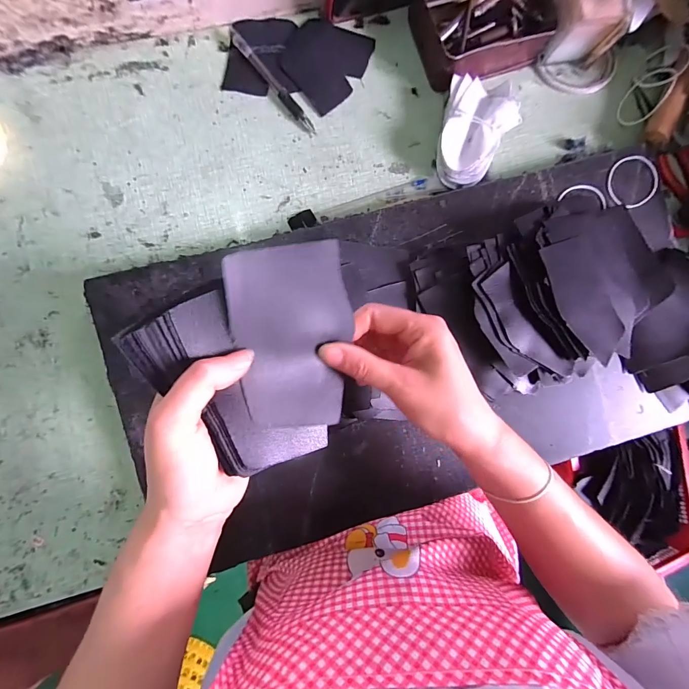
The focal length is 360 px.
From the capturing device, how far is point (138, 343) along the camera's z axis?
193 millimetres

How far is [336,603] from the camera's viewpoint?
8.61 inches

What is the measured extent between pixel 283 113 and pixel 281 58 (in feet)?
0.184

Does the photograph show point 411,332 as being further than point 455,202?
No

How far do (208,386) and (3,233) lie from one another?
335 millimetres

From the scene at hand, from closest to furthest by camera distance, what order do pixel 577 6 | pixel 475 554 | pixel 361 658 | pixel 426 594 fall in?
pixel 361 658 < pixel 426 594 < pixel 475 554 < pixel 577 6

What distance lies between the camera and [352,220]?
358 mm

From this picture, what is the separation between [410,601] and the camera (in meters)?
0.213

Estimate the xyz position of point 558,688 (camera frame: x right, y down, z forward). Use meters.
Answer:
(0.099, 0.160, 0.167)

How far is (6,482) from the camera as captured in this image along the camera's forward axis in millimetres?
349

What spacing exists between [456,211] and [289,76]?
0.739 ft

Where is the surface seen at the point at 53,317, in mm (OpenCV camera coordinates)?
(-287, -27, 355)

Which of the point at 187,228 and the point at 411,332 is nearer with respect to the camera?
the point at 411,332

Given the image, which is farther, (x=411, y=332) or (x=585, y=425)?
(x=585, y=425)

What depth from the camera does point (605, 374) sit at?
1.255 ft

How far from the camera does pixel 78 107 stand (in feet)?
1.187

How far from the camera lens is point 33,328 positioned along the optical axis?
1.158ft

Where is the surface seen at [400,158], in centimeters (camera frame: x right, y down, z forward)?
(6.1, -20.1, 39.0)

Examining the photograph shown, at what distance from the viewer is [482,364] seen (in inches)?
13.14

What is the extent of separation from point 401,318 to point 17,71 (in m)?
0.461

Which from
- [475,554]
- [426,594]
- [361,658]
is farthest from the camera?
[475,554]

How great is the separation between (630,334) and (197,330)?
1.296 ft

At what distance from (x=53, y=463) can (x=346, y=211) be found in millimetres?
387
